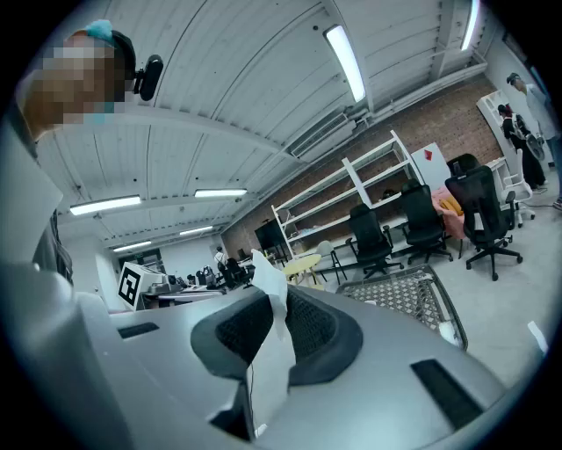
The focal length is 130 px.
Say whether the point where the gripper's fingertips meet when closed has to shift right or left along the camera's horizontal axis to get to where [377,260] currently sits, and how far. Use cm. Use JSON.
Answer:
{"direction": "right", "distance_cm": 129.1}

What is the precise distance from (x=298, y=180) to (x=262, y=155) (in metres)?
1.239

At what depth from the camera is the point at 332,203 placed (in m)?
2.882

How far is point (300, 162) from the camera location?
3135 millimetres

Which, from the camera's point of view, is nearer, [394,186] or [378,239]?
[378,239]

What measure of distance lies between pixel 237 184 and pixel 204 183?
917 mm

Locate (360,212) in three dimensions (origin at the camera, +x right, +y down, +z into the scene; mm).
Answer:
(1333, -171, 2023)

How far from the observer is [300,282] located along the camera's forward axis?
2.933 metres

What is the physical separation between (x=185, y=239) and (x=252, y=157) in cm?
481.3

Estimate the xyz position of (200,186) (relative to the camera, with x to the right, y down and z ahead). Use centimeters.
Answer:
(-184.4, -82.1, 272.6)

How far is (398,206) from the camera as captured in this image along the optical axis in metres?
2.159

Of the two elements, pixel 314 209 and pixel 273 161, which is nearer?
pixel 314 209

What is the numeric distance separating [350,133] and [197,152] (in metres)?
2.990

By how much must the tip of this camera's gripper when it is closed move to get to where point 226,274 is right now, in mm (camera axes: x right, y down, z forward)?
(-1953, 1849, 4344)

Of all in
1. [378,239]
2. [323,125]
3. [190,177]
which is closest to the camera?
[378,239]

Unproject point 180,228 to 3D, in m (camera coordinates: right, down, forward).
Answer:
(-3.666, 0.238, 4.167)

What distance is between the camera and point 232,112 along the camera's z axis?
1.426 m

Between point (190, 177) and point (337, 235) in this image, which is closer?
point (190, 177)

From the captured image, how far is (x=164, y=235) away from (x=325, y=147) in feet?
19.617

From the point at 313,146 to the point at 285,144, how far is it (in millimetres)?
584

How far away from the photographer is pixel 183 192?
2580 mm

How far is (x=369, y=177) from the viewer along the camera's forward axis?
243.3 cm

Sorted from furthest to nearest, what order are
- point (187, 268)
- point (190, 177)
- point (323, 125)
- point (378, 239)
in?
1. point (187, 268)
2. point (190, 177)
3. point (323, 125)
4. point (378, 239)

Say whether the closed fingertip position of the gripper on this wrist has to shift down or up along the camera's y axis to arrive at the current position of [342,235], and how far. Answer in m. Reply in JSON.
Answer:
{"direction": "down", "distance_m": 0.267}

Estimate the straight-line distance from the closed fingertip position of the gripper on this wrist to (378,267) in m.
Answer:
2.194

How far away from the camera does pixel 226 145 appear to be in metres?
1.961

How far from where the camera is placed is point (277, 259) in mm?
4097
